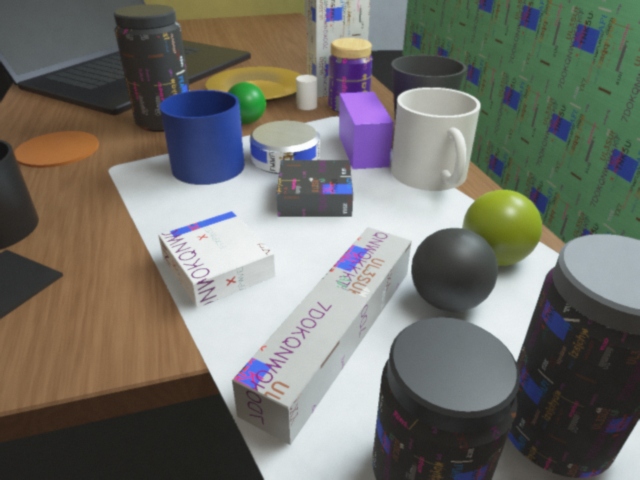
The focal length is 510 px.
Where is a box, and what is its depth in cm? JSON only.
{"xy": [216, 257], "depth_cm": 42.5}
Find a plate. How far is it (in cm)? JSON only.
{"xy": [260, 77], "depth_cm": 86.5}
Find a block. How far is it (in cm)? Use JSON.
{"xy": [365, 130], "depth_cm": 58.2}
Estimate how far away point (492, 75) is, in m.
1.065
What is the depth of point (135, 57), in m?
0.634
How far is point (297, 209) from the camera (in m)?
0.519
